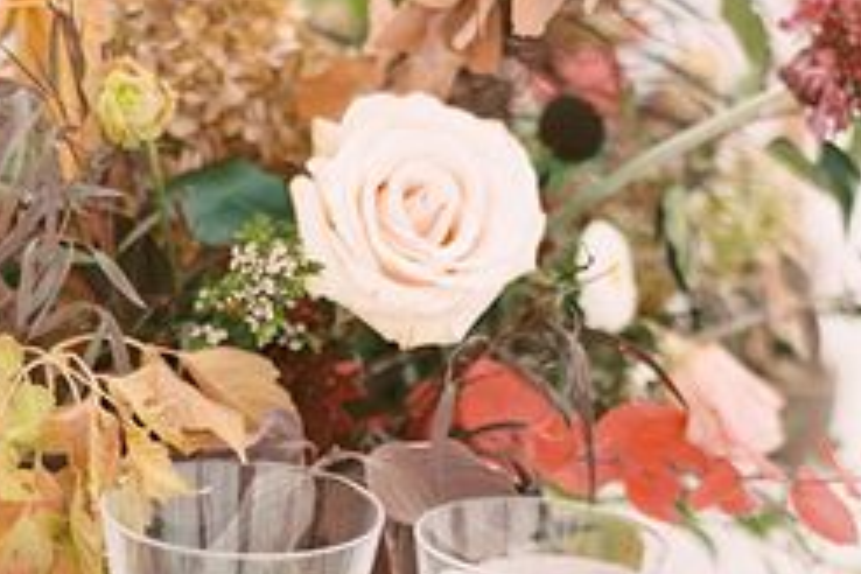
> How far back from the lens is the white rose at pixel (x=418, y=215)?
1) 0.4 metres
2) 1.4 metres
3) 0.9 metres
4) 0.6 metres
2)
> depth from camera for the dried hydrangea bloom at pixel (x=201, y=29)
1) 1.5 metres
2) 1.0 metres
1)
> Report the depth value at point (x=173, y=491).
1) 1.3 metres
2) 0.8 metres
1)
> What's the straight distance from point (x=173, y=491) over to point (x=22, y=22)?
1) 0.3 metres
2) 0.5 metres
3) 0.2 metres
3)
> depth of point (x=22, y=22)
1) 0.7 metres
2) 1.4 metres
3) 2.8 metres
2)
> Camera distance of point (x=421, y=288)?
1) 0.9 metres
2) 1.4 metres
2)
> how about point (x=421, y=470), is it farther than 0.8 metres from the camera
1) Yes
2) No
1)
